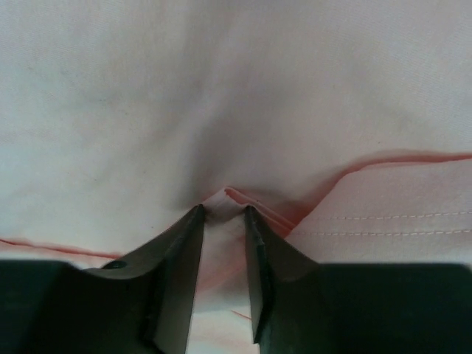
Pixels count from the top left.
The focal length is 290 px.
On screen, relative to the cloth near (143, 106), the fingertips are lower.
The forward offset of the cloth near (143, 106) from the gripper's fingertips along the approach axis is 20 mm.
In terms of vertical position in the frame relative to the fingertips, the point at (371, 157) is further up.
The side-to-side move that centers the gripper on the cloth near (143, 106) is 33 mm left.
